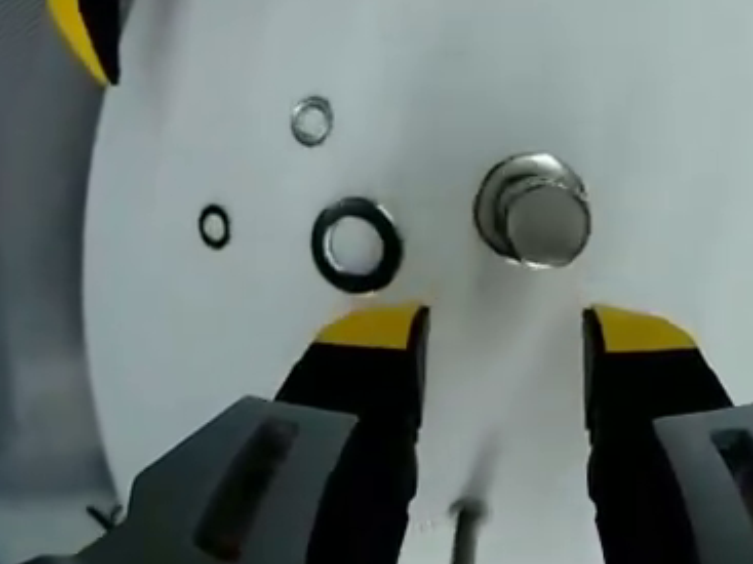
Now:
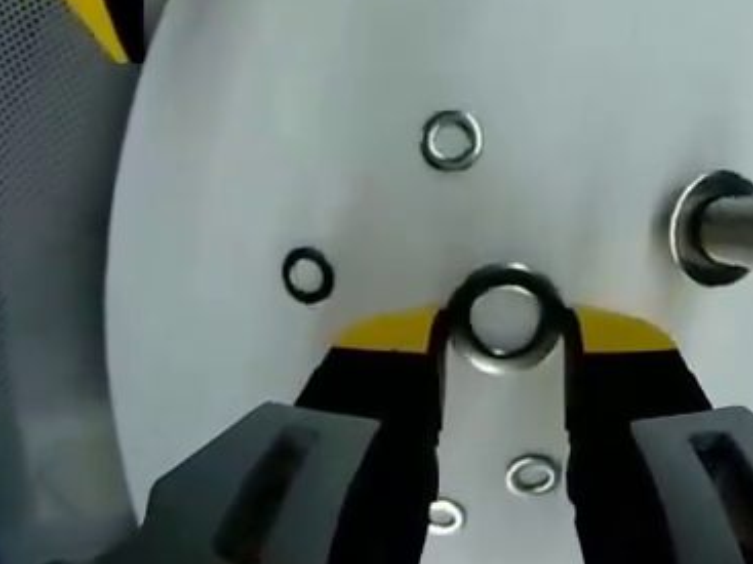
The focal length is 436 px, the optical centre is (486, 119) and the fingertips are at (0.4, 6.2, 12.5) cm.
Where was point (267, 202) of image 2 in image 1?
[200, 178]
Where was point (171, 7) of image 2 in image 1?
[135, 13]
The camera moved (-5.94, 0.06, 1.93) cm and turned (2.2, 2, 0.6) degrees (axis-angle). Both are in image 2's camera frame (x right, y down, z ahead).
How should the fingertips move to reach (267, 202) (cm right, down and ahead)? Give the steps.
Same point in image 1: (200, 178)
Lens distortion: too large to triangulate
Depth by eye ≈ 13.4 cm
Right of the camera ≈ -7.5 cm
Down from the camera ≈ 2.8 cm
From the fingertips = (right, down, depth) − fingertips = (-7.5, 2.8, 13.4) − (0.4, 6.2, 12.5) = (-7.9, -3.4, 0.9) cm
Between the fingers? no
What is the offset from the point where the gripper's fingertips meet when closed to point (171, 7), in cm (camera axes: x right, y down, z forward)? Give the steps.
Same point in image 1: (135, 13)
Lens distortion: too large to triangulate
Depth by eye ≈ 15.0 cm
Right of the camera ≈ -13.9 cm
Down from the camera ≈ -5.0 cm
From the fingertips = (right, down, depth) − fingertips = (-13.9, -5.0, 15.0) − (0.4, 6.2, 12.5) = (-14.3, -11.2, 2.5) cm
Between the fingers? no
